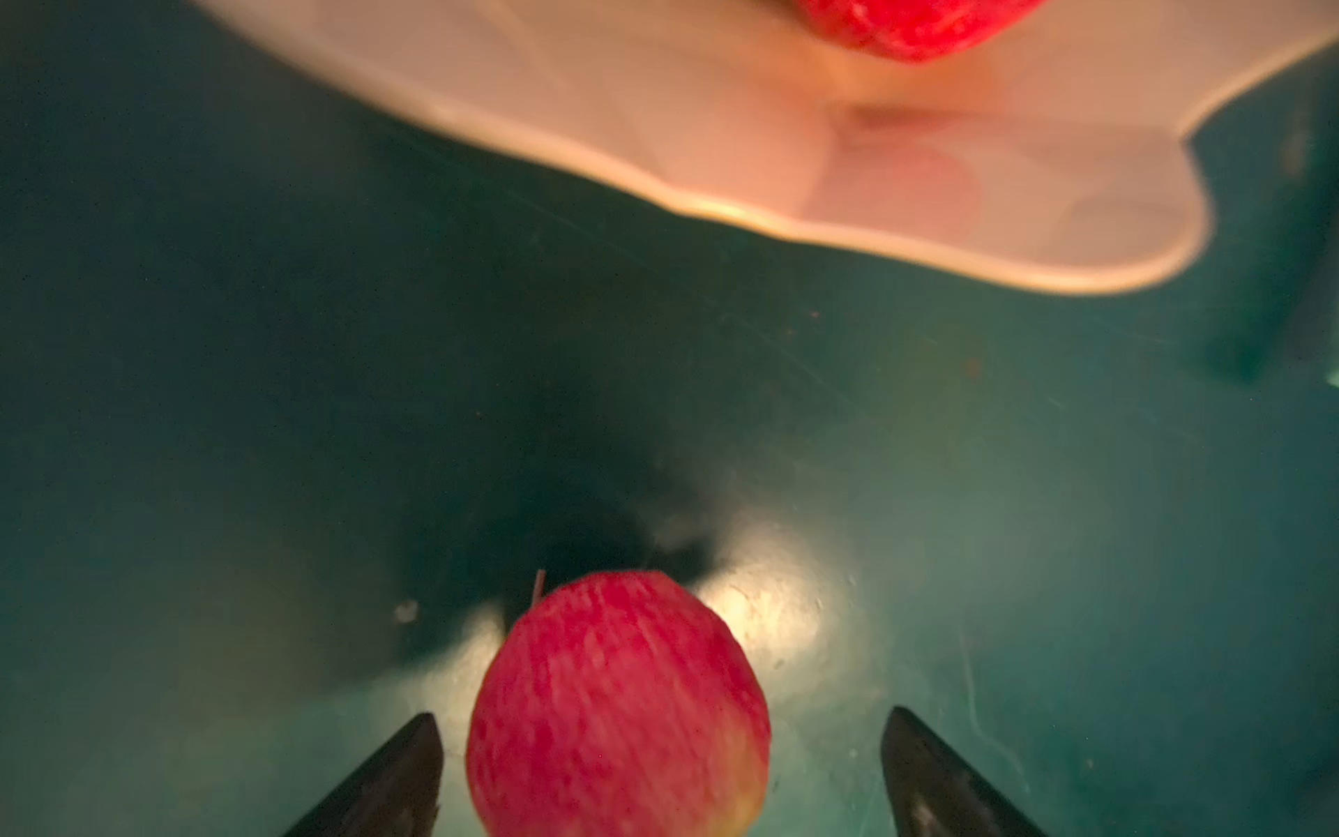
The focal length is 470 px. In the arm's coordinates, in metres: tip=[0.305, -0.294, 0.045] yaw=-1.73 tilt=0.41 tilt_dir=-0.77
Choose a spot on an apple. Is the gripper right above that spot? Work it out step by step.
Apple: at (618, 705)
Going straight down, the gripper lands at: (665, 697)
Offset right in the picture: about -0.010 m
Offset up in the picture: about 0.008 m
Picture right, in the arm's axes = (cos(yaw), sin(yaw)) = (cos(-1.73), sin(-1.73)) = (-0.159, -0.987)
Picture up, in the arm's axes = (-sin(yaw), cos(yaw)) = (0.987, -0.159)
Move = offset right * picture right + offset up * picture up = -0.010 * (-0.159, -0.987) + 0.008 * (0.987, -0.159) = (0.009, 0.009) m
Goal = tip + move = (0.305, -0.294) + (0.009, 0.009) = (0.314, -0.285) m
Length of the move = sqrt(0.009^2 + 0.009^2) = 0.013 m
Lined up (within 0.02 m)? 0.013 < 0.02, so yes
